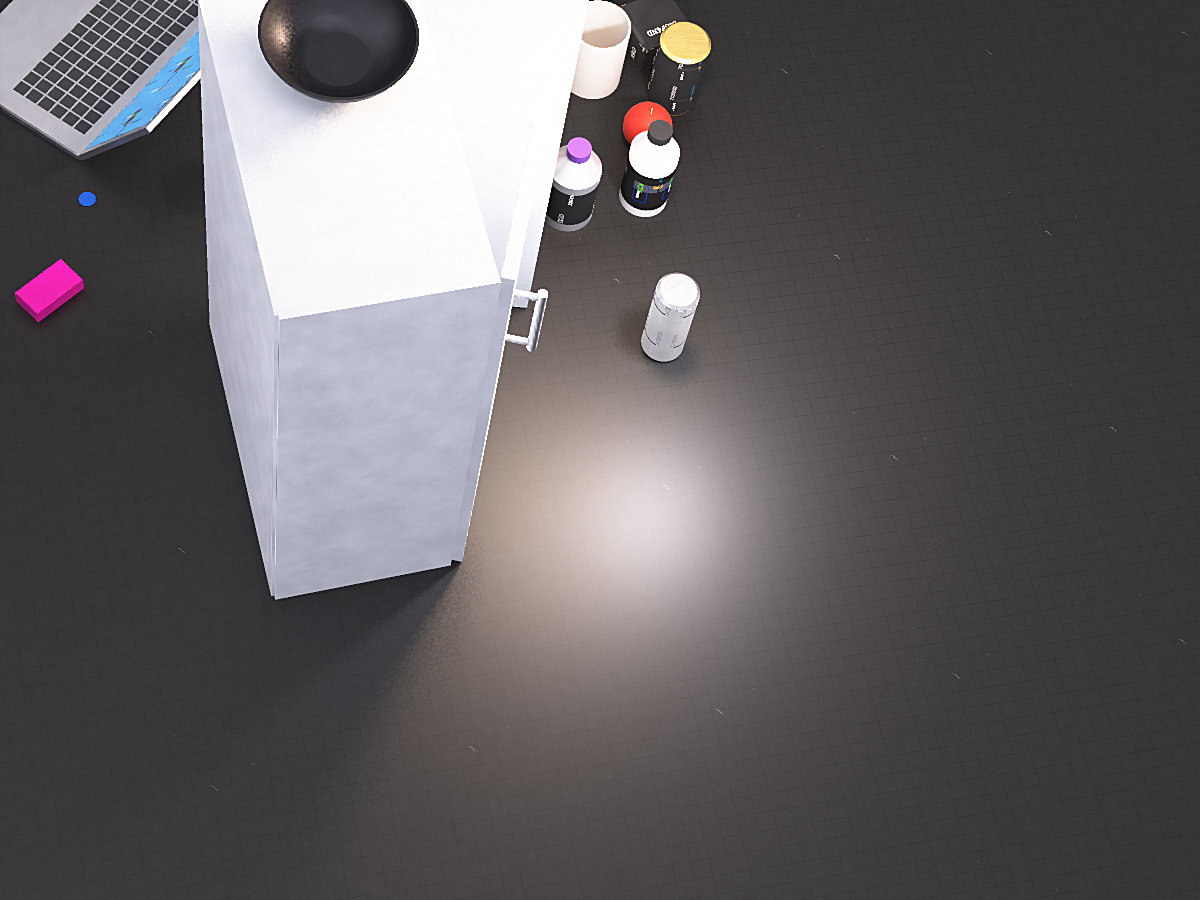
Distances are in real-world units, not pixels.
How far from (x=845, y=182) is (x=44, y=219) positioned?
3.350ft

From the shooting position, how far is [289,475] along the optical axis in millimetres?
2422

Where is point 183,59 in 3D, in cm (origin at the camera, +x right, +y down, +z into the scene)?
(-52.0, -48.7, 293.2)

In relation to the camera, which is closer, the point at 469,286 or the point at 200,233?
the point at 469,286

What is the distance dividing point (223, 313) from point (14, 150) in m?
0.475

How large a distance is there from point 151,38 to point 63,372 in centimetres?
48.9

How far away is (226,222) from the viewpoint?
2.412 metres

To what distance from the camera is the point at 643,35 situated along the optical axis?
10.098 ft

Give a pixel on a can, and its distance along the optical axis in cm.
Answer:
(670,316), 280.8 cm

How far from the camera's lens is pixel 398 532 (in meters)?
2.625

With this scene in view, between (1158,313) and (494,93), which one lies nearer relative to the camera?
(494,93)

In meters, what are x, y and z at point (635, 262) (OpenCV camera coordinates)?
(0.045, -0.237, 2.970)

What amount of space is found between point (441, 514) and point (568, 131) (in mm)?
665

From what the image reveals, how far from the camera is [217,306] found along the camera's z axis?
2.698 metres

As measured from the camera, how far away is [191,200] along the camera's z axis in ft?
9.604

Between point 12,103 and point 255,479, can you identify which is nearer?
point 255,479

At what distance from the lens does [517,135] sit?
2584 mm

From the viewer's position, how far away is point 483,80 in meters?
2.495
